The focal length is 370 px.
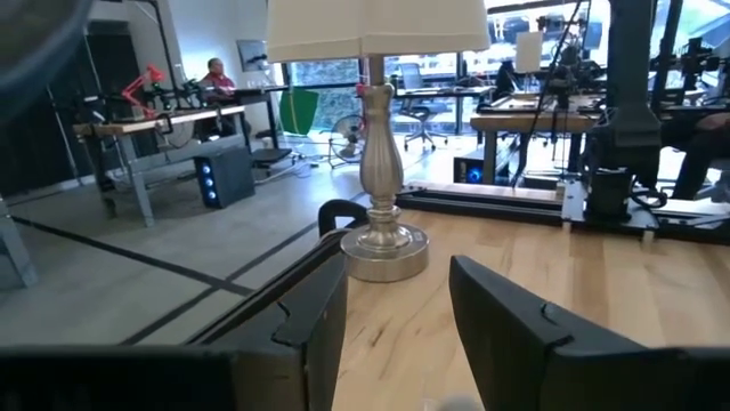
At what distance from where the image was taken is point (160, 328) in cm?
173.9

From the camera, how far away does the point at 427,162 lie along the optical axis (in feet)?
12.54

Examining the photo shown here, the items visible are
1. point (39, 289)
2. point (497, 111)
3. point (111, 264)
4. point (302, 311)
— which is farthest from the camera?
point (111, 264)

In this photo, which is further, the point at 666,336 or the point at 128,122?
the point at 128,122

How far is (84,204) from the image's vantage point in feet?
12.21

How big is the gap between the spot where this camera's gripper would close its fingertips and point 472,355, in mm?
30

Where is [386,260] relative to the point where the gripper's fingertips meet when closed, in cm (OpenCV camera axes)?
(1.4, 4.8, 36.7)

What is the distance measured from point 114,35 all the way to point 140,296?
328.2 cm

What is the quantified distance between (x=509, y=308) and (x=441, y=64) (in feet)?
14.98

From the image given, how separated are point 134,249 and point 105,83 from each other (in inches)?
88.55

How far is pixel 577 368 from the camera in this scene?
5.2 cm

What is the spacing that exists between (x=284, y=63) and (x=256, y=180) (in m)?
3.84

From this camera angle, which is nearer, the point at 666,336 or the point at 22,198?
the point at 666,336

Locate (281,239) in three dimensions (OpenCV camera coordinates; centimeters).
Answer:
(-61.1, 21.3, 262.0)

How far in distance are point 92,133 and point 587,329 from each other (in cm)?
392.7

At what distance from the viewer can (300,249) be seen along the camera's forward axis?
2.44 metres

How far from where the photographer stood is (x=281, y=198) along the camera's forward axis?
11.484 feet

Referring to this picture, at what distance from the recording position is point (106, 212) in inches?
136.23

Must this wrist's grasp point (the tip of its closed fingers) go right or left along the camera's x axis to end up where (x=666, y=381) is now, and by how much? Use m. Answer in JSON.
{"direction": "right", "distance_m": 0.022}

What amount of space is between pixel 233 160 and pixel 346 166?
4.654 feet

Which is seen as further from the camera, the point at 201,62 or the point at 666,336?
the point at 201,62

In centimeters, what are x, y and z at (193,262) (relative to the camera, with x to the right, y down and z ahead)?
(-112.3, 34.2, 237.5)

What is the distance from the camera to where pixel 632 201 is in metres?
0.58

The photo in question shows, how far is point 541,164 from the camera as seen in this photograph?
101.86 inches

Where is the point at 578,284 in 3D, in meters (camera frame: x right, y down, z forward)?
(0.254, 0.091, 0.440)

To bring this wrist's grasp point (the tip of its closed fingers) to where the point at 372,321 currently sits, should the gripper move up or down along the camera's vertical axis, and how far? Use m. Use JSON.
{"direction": "down", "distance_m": 0.105}

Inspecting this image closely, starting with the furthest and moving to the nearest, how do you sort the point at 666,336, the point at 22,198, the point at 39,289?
the point at 22,198
the point at 39,289
the point at 666,336
